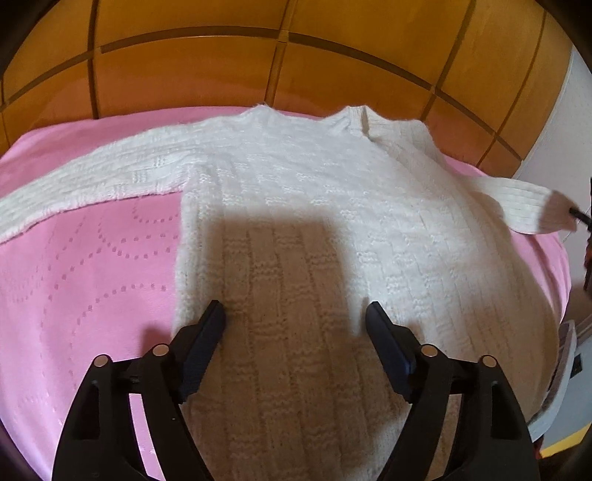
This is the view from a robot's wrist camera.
Give me the range from the camera to pixel (411, 311).

12.5 centimeters

Calculate the distance from pixel (262, 115) to pixel (192, 191).

17.6 centimeters

How far is pixel (185, 347) from where the picture was taken?

7.5 centimeters

Can you estimate how far pixel (118, 212) is from pixel (172, 266)?

7.9 centimeters

between pixel (262, 115) and pixel (281, 316) which is further from camera

pixel (262, 115)

Say which is more distant from the camera: pixel (172, 266) or pixel (192, 191).

pixel (192, 191)

What is the distance between the camera and pixel (118, 212)?

14.8 centimeters

